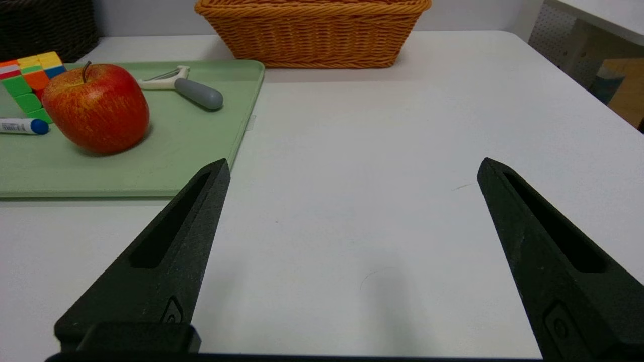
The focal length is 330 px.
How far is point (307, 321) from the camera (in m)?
0.189
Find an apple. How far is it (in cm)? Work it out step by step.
Location: (95, 107)
Endpoints: (62, 131), (138, 85)
Span in the image = √((138 − 62)² + (131 − 85)²) = 89 px
Physical span ≈ 7.3 cm
Depth = focal length × physical span ÷ span in the image = 330 × 7.3 ÷ 89 = 27.1 cm
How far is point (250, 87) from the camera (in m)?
0.408
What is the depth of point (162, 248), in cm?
8.3
